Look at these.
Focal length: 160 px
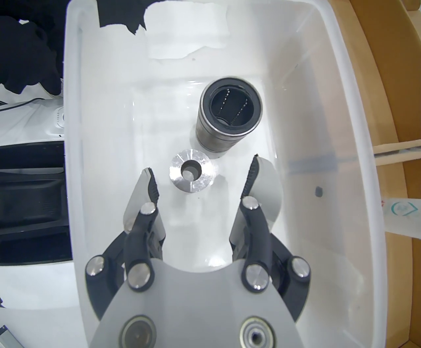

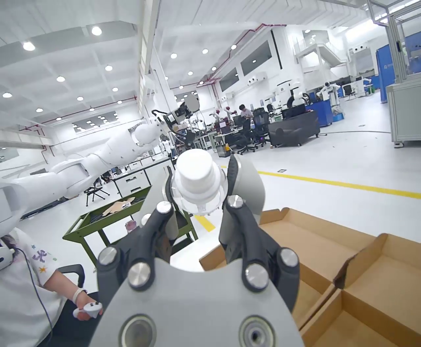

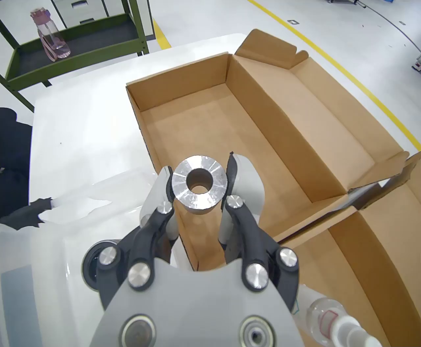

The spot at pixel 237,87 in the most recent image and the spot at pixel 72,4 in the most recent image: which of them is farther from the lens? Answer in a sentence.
Comparing the spot at pixel 72,4 in the most recent image and the spot at pixel 237,87 in the most recent image, the more distant object is the spot at pixel 72,4 in the most recent image.
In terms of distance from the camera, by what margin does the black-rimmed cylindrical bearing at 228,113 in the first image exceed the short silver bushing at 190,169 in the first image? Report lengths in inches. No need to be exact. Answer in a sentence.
Compared with the short silver bushing at 190,169 in the first image, the black-rimmed cylindrical bearing at 228,113 in the first image is farther from the lens by 1 in.
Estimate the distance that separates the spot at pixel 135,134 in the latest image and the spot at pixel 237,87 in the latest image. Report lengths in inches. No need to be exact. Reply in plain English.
Straight-line distance, the spot at pixel 135,134 in the latest image to the spot at pixel 237,87 in the latest image: 9 in.
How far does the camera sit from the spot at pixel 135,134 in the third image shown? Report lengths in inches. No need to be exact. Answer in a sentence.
In camera coordinates, the spot at pixel 135,134 in the third image shown has a depth of 12 in.
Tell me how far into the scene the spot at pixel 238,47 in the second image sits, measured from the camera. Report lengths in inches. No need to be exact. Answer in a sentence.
The distance between the lens and the spot at pixel 238,47 in the second image is 232 in.
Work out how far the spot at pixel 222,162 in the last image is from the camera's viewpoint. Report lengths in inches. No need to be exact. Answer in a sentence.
In camera coordinates, the spot at pixel 222,162 in the last image has a depth of 11 in.
